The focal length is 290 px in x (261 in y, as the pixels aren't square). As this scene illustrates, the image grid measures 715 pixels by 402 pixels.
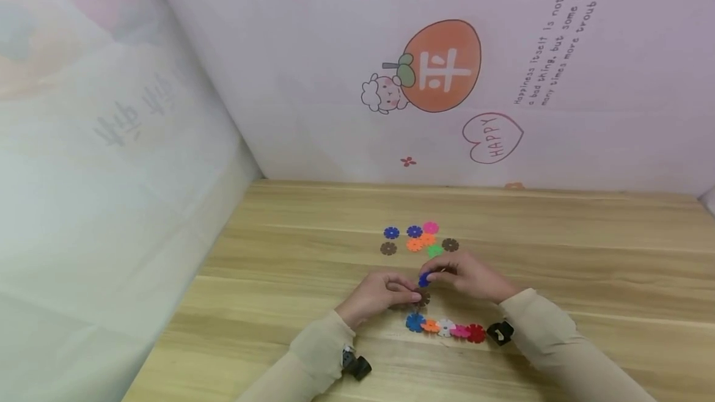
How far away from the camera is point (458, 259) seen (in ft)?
1.413

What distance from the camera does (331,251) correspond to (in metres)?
0.599

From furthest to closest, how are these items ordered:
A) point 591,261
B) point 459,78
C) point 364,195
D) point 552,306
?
point 364,195 > point 591,261 > point 459,78 > point 552,306

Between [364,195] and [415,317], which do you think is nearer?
[415,317]

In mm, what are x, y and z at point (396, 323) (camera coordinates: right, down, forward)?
(66, 227, 484)

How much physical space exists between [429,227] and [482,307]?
0.195m

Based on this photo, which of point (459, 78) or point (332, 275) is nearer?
point (459, 78)

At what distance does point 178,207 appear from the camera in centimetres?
52.3

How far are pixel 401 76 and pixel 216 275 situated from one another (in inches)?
20.89

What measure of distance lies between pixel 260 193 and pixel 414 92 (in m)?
0.455

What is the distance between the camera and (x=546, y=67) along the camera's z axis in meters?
0.436

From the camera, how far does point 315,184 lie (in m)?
0.735

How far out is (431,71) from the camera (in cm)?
46.7

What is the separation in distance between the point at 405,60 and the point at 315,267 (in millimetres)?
442

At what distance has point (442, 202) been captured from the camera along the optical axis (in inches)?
25.87

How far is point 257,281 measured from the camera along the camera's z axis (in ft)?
1.810

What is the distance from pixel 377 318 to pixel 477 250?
0.242 m

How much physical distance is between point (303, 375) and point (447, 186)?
0.517 meters

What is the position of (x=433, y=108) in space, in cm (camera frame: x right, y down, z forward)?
(13.7, -18.6, 52.2)

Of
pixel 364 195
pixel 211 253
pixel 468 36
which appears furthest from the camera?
pixel 364 195

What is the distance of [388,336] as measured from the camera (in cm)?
47.3

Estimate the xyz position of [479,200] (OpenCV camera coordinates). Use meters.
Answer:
(0.275, -0.002, 0.649)

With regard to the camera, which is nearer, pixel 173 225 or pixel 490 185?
pixel 173 225
